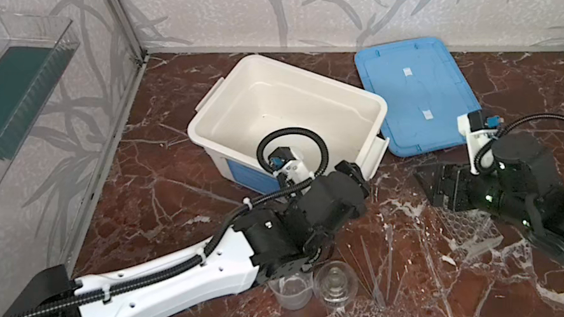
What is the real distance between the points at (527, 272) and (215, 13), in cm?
91.2
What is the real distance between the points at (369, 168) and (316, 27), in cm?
50.3
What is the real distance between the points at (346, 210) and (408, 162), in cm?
45.3
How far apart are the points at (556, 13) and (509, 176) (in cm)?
77.8
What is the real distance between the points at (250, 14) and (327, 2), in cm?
20.2
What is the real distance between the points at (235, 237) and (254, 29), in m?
0.772
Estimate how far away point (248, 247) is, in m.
0.542
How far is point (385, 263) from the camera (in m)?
0.880
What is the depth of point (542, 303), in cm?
83.7
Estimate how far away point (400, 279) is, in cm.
86.5
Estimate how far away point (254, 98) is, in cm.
100.6
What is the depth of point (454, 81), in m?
1.168
